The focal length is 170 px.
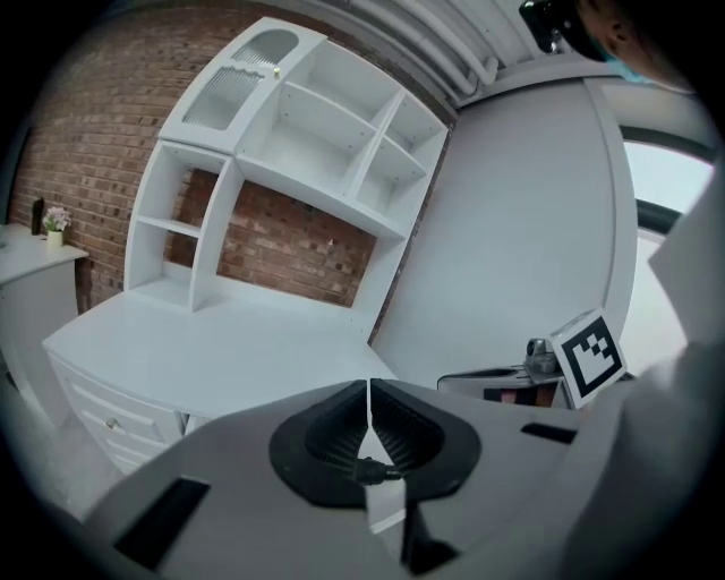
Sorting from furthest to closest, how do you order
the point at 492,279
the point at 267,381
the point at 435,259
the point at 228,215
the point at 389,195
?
the point at 435,259, the point at 389,195, the point at 492,279, the point at 228,215, the point at 267,381

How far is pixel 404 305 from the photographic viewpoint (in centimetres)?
105.9

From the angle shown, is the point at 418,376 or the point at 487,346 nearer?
the point at 487,346

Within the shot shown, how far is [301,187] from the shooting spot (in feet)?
1.66

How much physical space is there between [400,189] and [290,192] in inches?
21.13

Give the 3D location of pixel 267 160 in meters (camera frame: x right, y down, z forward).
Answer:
(-0.399, -0.552, 0.554)

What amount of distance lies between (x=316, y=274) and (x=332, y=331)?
323 mm

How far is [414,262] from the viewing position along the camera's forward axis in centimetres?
108.0

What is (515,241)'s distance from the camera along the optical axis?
588mm

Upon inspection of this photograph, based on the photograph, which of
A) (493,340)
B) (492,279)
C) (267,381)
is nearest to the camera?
(267,381)

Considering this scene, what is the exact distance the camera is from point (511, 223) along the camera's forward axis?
612mm

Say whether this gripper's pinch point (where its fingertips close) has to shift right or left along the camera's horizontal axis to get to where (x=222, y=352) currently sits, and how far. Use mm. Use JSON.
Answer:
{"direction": "left", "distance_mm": 376}

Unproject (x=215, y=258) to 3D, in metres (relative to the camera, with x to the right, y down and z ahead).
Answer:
(-0.582, -0.131, 0.544)

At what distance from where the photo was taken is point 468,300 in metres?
0.74

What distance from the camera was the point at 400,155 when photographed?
23.39 inches

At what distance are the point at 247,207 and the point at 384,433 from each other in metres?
0.91

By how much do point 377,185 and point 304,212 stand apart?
402mm

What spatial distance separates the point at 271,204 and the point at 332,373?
762mm

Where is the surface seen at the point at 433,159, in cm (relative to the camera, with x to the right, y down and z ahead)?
(32.3, -61.7, 64.2)

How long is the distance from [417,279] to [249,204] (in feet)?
3.23

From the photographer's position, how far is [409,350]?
3.108 feet

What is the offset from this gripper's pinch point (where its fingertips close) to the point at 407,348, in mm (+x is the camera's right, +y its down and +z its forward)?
(250, 280, 856)

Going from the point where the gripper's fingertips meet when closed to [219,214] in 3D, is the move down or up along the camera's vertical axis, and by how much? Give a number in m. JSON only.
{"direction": "up", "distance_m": 0.312}

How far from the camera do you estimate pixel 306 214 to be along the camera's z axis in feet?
2.54

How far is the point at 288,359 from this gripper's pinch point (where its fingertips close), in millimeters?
445

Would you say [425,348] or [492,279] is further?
[425,348]

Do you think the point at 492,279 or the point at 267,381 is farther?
the point at 492,279
